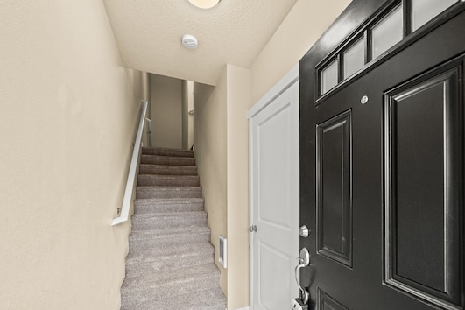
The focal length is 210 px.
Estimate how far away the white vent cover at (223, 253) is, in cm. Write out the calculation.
Edge pixels: (222, 235), (222, 267)
True size: about 32.1 cm
Size in the image = 267 - 235 = 32 px
Depth = focal length * true size / size in the image = 210 * 32.1 / 32 = 210.7 cm
